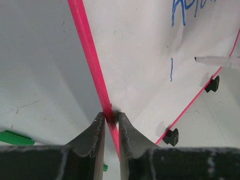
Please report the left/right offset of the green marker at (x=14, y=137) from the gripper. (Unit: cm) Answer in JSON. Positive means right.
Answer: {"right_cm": -11.9}
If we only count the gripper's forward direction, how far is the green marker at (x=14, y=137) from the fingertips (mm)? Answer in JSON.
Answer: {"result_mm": 12}
